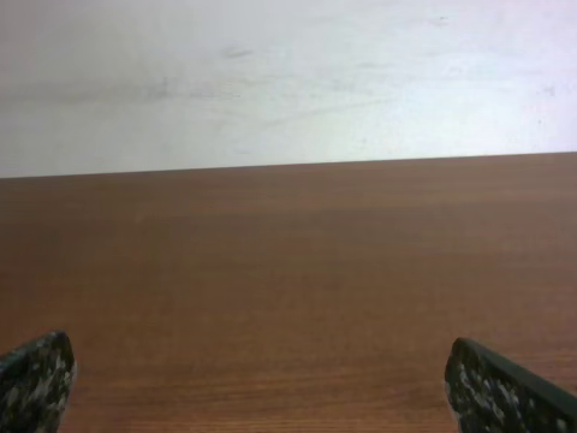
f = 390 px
Q: Could you figure out which of the spot at (442, 212) and the spot at (30, 347) is farther away?
1) the spot at (442, 212) 2) the spot at (30, 347)
A: 1
Q: Could you tell me how far apart the spot at (304, 207) and the spot at (442, 212) really are?
1) 9 centimetres 2) 4 centimetres 3) 17 centimetres
A: 3
Q: From where this photo was taken, how far away is the spot at (9, 395)?
1) 4 centimetres 2) 12 centimetres 3) 2 centimetres 4) 7 centimetres
A: 4
Q: For this image, determine the depth of the spot at (155, 187).
1) 27 centimetres 2) 13 centimetres 3) 57 centimetres
A: 3
Q: Measure the straight-line distance from the spot at (155, 187) to the spot at (9, 395).
1) 24 centimetres 2) 114 centimetres 3) 53 centimetres
A: 3
Q: How far off is the spot at (304, 207) from whoever took this picture?
1) 51 centimetres 2) 25 centimetres
A: 1
